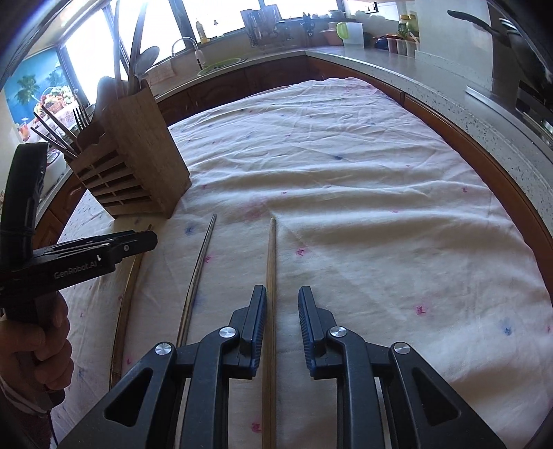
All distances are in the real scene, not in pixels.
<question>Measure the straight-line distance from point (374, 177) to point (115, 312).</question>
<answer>0.275 m</answer>
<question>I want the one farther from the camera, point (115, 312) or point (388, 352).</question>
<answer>point (115, 312)</answer>
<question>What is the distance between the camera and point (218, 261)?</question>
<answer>0.159 m</answer>
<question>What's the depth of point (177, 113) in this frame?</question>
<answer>1.033 m</answer>
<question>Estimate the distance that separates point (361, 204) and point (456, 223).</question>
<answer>0.083 m</answer>
